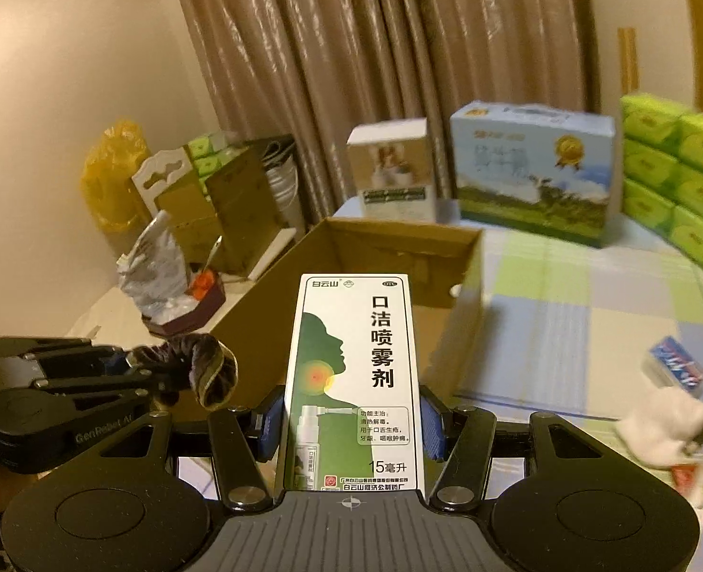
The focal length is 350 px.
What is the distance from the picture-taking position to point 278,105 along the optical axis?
5.157 ft

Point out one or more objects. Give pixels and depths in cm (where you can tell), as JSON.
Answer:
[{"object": "small blue-and-red packet", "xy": [674, 364]}, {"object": "green-and-white medicine carton", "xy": [351, 383], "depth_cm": 13.1}]

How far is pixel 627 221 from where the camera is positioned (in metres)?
0.540

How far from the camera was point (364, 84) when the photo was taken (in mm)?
1347

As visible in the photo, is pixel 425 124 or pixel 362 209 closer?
pixel 425 124

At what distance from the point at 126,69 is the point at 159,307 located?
1.266m

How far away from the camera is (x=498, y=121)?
48.6cm

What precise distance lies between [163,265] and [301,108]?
933 millimetres

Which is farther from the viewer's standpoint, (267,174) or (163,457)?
(267,174)

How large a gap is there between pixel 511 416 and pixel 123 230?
61.46 inches

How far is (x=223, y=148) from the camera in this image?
1325 mm

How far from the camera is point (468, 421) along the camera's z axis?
0.089 m

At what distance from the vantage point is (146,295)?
103.9 centimetres

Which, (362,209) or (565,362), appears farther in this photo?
(362,209)

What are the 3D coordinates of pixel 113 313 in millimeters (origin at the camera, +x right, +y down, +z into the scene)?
(-987, 98, 1245)

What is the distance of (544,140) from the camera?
45.7cm

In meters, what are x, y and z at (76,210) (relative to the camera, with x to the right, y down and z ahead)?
(-1.211, -0.357, 1.211)

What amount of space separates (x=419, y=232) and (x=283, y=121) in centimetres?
146.8
